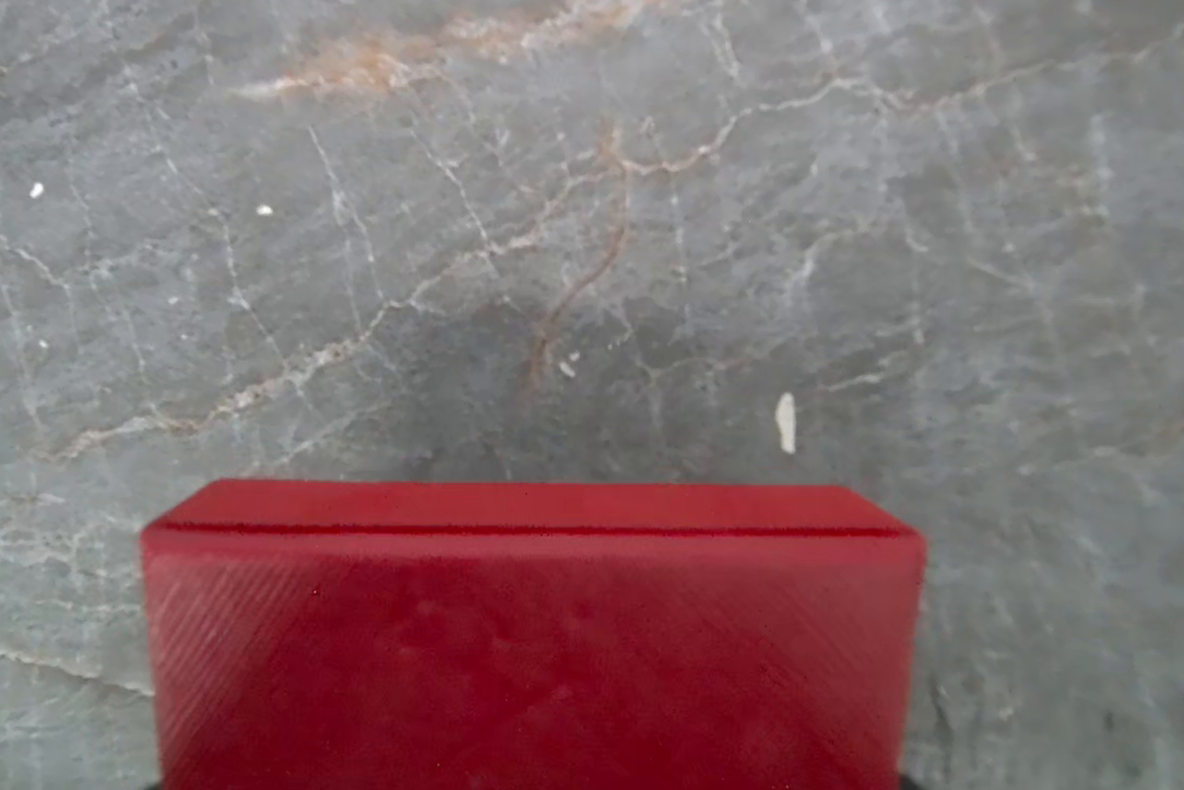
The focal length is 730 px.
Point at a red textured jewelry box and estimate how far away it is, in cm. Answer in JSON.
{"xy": [531, 720], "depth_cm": 7.6}
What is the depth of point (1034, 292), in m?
0.116
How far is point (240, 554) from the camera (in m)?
0.074
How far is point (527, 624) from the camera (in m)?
0.075
